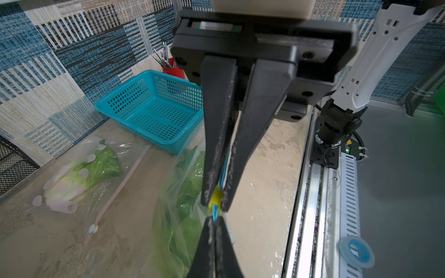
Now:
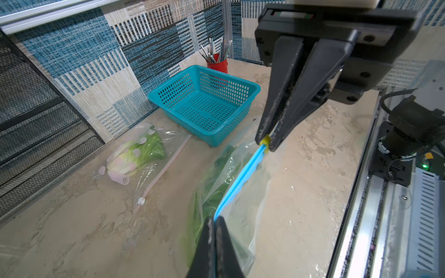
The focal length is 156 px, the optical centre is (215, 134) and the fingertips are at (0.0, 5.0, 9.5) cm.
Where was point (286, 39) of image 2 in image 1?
[214, 61]
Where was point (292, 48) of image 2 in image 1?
[224, 74]
